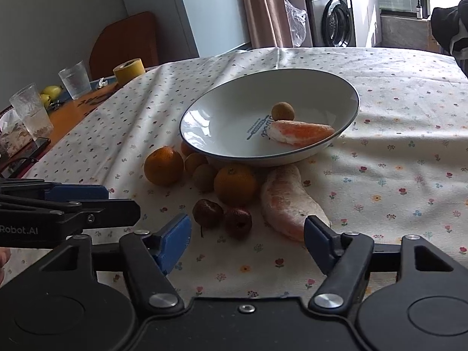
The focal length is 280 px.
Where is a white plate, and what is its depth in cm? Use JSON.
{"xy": [224, 125], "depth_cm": 36.3}
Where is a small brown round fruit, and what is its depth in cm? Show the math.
Pixel: (283, 111)
Edges: (271, 111), (294, 111)
Apparent span = 294 - 271 = 23 px
Actual span ~ 2.7 cm
Depth = focal length * actual span / apparent span = 280 * 2.7 / 23 = 32.9 cm
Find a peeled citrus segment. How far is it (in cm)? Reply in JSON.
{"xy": [298, 133], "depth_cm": 28.1}
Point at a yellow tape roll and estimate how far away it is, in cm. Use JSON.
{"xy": [130, 70], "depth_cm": 65.1}
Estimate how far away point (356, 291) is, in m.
0.060
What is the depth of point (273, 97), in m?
0.383
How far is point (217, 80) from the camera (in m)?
0.492
